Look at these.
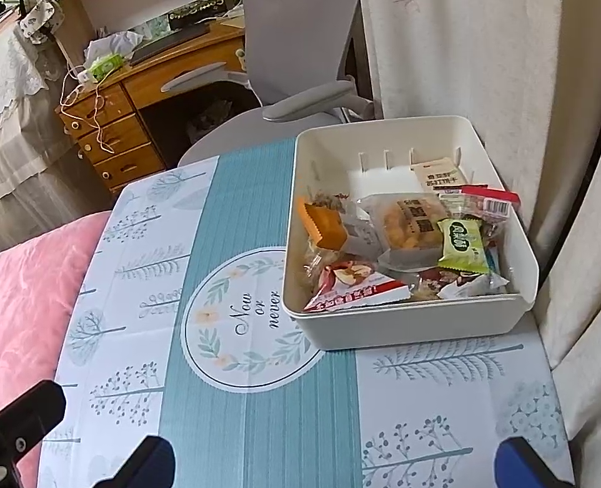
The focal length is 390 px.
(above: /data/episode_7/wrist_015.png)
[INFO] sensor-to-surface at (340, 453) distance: 330 millimeters
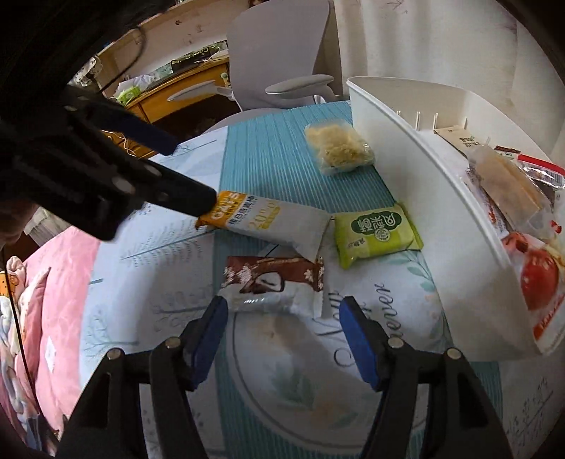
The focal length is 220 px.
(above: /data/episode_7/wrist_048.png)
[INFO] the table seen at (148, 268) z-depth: 212 millimeters
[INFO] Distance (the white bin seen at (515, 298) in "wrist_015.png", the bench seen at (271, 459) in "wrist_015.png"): 291 millimeters
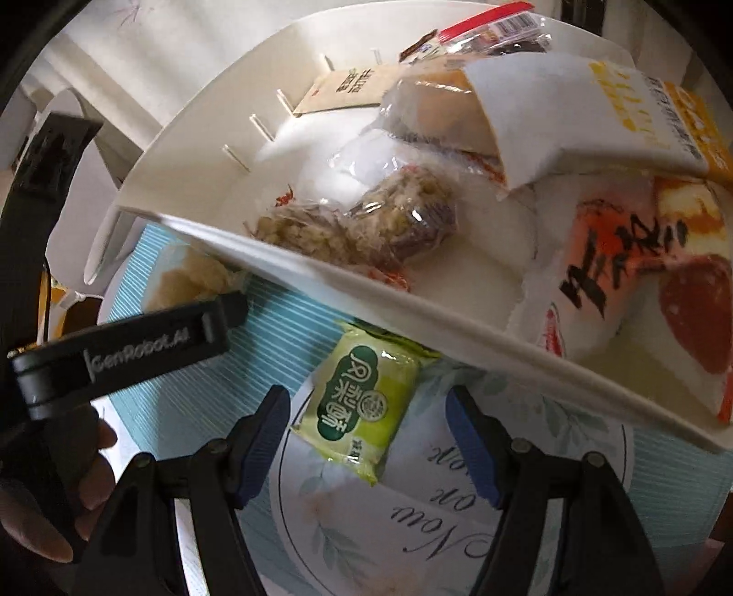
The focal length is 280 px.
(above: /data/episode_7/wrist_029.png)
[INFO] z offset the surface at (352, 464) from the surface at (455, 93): 31 millimeters
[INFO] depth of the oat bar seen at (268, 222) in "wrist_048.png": 188 millimeters
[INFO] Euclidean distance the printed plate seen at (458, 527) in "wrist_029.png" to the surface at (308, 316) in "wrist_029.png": 148 millimeters
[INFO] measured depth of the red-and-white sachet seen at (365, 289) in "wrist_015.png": 344 millimeters
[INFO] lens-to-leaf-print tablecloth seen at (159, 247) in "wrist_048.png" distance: 226 millimeters
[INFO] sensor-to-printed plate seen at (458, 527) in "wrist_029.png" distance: 111 millimeters
